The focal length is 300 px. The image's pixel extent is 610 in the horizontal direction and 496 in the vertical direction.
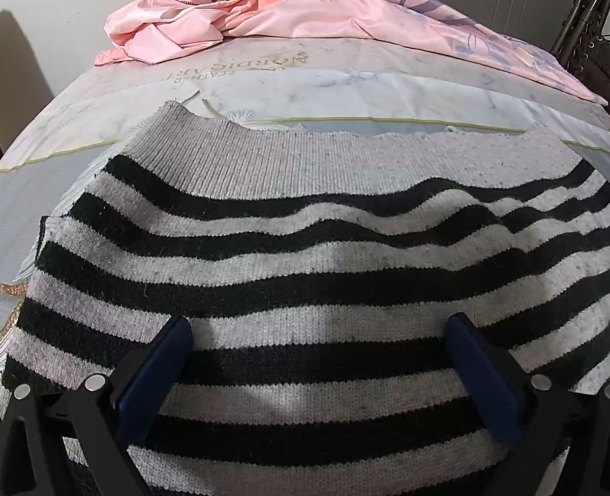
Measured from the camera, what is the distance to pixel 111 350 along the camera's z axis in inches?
4.08

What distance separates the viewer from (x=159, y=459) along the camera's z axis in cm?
8.0

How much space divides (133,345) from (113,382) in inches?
1.63

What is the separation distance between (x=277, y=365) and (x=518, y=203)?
0.518 feet

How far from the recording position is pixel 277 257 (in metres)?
0.129

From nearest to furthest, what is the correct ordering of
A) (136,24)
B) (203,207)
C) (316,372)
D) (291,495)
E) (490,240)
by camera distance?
1. (291,495)
2. (316,372)
3. (490,240)
4. (203,207)
5. (136,24)

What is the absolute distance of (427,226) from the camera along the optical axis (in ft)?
0.461

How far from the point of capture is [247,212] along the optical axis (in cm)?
15.4

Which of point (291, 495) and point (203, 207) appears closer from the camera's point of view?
point (291, 495)

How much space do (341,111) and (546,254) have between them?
189mm

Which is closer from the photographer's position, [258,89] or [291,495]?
[291,495]

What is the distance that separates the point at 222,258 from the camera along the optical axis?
0.435ft

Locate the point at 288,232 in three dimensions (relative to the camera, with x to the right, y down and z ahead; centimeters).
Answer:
(-0.8, -0.7, 14.0)

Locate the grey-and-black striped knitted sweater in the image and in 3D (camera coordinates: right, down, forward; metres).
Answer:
(320,266), at (0.006, 0.007, 0.121)

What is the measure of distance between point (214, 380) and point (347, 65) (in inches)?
13.00

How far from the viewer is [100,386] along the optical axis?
0.065m

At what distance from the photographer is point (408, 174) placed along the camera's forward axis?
0.169m

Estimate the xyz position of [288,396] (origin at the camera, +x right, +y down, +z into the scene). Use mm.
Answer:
(-6, 50, 93)
